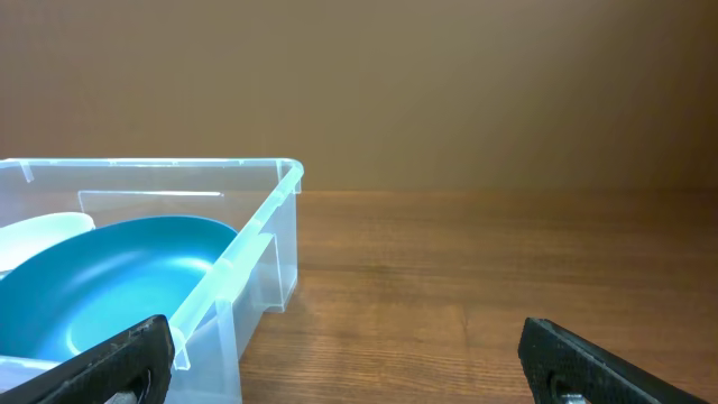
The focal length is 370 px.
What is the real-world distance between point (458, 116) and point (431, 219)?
171 millimetres

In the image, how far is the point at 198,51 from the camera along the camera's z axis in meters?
0.56

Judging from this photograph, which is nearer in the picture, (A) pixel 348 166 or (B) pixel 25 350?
(B) pixel 25 350

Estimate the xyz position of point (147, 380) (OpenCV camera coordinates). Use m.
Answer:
(-0.048, 0.041, 0.083)

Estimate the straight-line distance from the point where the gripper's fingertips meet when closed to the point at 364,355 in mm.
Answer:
246

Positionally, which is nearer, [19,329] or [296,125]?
[19,329]

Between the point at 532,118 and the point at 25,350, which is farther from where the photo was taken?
the point at 532,118

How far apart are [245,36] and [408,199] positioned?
35.5 cm

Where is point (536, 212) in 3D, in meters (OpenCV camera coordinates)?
(0.268, 0.018, 0.536)

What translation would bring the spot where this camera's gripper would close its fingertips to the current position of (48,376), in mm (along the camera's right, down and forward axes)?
(-52, -5, -33)

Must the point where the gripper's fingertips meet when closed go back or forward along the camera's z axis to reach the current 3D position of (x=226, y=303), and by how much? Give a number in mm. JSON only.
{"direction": "forward", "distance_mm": 129}

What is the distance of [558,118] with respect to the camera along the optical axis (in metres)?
0.56

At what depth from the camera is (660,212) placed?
52.0 centimetres

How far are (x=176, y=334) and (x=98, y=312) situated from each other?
23.2cm

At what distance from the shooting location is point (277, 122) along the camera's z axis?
599 millimetres

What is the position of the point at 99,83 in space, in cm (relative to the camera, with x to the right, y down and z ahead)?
(-42.3, -19.3, 59.4)

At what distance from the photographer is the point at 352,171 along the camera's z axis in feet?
2.05

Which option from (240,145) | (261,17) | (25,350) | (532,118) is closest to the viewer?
(25,350)

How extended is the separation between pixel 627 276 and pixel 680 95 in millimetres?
322

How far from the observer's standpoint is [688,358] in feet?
0.98

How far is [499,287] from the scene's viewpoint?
39.0cm

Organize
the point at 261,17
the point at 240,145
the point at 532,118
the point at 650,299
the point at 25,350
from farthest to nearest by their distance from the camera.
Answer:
the point at 240,145, the point at 532,118, the point at 261,17, the point at 650,299, the point at 25,350

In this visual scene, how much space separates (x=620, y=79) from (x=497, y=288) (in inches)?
15.09

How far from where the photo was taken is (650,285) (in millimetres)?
384

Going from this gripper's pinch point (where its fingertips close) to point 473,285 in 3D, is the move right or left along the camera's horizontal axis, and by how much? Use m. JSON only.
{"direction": "right", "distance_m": 0.129}

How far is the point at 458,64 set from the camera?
1.754 feet

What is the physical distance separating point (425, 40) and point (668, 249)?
16.23 inches
